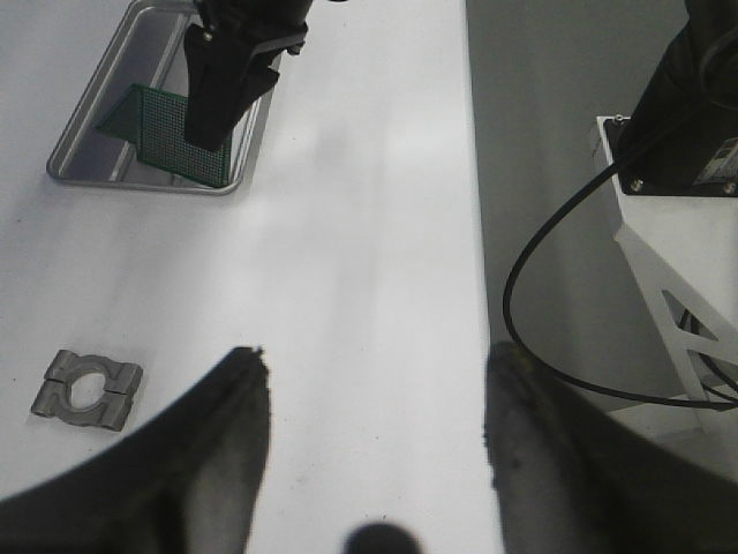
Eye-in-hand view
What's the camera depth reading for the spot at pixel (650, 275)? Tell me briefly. Maybe 44.1 cm.
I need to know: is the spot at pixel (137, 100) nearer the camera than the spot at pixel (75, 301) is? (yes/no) no
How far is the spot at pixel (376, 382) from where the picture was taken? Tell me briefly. Maybe 34.9 cm.
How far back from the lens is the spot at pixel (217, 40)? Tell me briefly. 30.8 cm.
